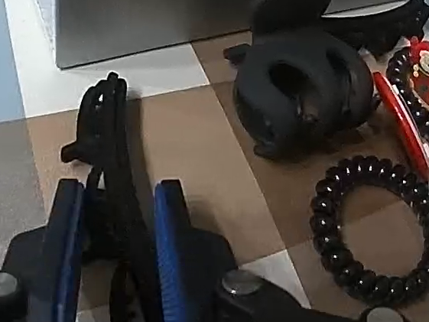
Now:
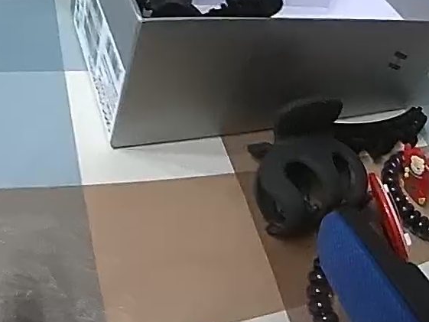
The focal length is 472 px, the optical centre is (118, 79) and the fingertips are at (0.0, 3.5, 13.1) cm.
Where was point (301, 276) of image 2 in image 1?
[302, 205]
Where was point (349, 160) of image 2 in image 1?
[348, 58]
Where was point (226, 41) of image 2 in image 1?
out of view
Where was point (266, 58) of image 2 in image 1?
out of view
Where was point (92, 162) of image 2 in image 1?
[37, 89]
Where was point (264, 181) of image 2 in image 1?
[245, 91]
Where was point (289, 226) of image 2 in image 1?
[280, 145]
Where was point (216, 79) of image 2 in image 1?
out of view
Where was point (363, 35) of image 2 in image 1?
out of view
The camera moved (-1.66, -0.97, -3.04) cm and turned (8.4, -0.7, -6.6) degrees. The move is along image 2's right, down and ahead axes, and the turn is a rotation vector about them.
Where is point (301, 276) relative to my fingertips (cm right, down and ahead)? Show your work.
Match in image 1: (302, 205)
Lens distortion: too large to triangulate
Estimated depth ≈ 15.7 cm
Right of the camera ≈ 6.9 cm
Down from the camera ≈ 7.4 cm
Offset = (right, down, depth) - fingertips = (6.9, 7.4, 15.7) - (0.0, 3.5, 13.1) = (6.9, 3.9, 2.6) cm
Is that point where the fingertips would close? no
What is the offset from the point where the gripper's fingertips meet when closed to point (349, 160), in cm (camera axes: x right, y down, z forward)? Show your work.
Match in image 1: (348, 58)
Lens distortion: too large to triangulate
Estimated depth ≈ 16.6 cm
Right of the camera ≈ 9.0 cm
Down from the camera ≈ 3.2 cm
Offset = (right, down, depth) - fingertips = (9.0, 3.2, 16.6) - (0.0, 3.5, 13.1) = (9.0, -0.3, 3.5) cm
Is that point where the fingertips would close? no
